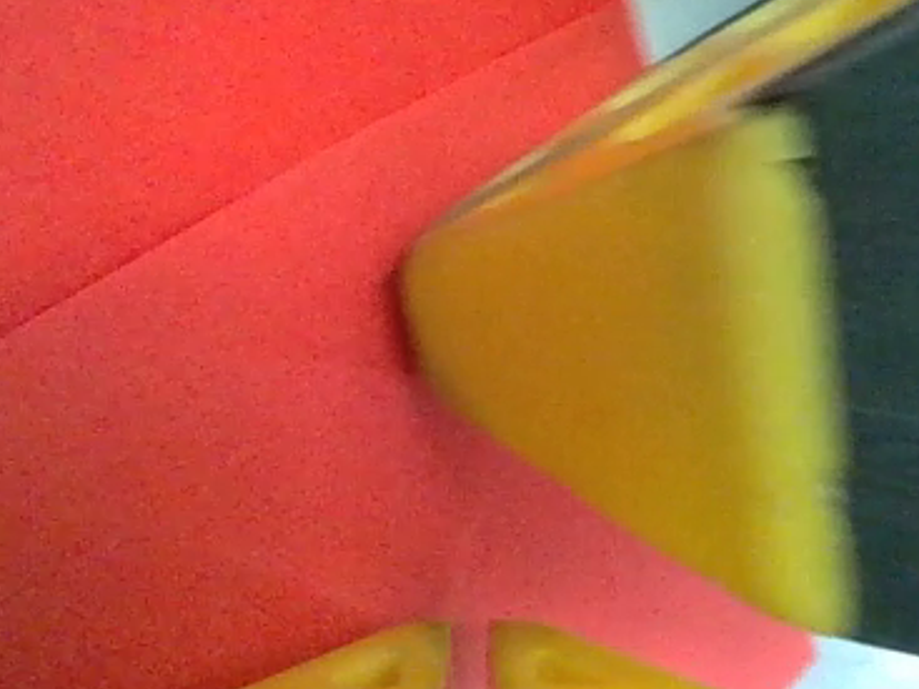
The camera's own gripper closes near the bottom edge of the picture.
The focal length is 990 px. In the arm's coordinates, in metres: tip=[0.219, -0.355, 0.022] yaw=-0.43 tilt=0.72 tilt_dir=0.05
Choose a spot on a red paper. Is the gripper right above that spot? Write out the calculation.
Red paper: at (103, 209)
Going straight down, the gripper lands at: (437, 651)
Gap right in the image: about -0.030 m
Gap up in the image: about 0.044 m
Image right, in the arm's axes = (cos(yaw), sin(yaw)) = (cos(-0.43), sin(-0.43)) = (0.909, -0.417)
Image up, in the arm's axes = (-sin(yaw), cos(yaw)) = (0.417, 0.909)
Move = gap right * image right + gap up * image up = -0.030 * (0.909, -0.417) + 0.044 * (0.417, 0.909) = (-0.009, 0.053) m
Goal = tip + move = (0.219, -0.355) + (-0.009, 0.053) = (0.210, -0.302) m
Length of the move = sqrt((-0.009)^2 + 0.053^2) = 0.054 m
Lined up (within 0.02 m)? 0.054 >= 0.02, so no
